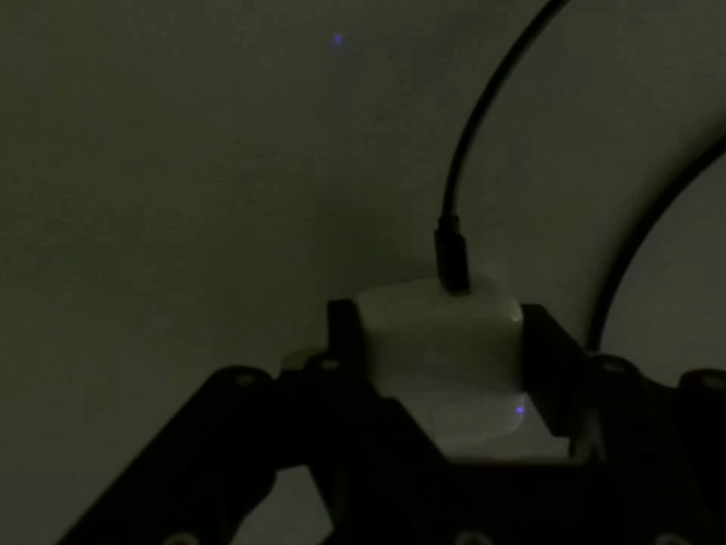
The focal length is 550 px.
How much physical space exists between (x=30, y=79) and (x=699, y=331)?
22.5cm

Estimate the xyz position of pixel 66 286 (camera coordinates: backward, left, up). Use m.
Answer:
(-0.195, 0.106, -0.005)

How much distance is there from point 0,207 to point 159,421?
0.313 feet

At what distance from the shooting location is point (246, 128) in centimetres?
17.0

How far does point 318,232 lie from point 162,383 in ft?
0.280

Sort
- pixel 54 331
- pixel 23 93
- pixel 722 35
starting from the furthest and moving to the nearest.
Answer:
pixel 54 331, pixel 23 93, pixel 722 35

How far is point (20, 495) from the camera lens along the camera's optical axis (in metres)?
0.231

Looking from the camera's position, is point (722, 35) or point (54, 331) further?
point (54, 331)

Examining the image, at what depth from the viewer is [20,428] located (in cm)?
21.8

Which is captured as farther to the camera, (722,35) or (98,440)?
(98,440)

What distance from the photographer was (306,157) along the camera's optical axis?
0.172 m

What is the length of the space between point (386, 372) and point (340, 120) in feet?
0.248

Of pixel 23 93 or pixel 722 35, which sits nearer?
pixel 722 35

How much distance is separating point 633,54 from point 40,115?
178 millimetres

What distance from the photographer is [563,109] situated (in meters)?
0.161

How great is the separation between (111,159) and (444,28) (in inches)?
4.36

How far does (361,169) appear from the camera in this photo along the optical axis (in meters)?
0.172

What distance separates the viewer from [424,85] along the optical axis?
0.162 m

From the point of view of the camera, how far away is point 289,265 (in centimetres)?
18.5

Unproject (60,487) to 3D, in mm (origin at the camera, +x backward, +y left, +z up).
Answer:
(-227, 127, -90)

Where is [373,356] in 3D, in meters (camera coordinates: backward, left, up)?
(-0.149, -0.003, -0.022)

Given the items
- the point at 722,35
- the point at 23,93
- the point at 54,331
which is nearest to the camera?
the point at 722,35

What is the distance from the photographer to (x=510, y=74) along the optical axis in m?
0.159
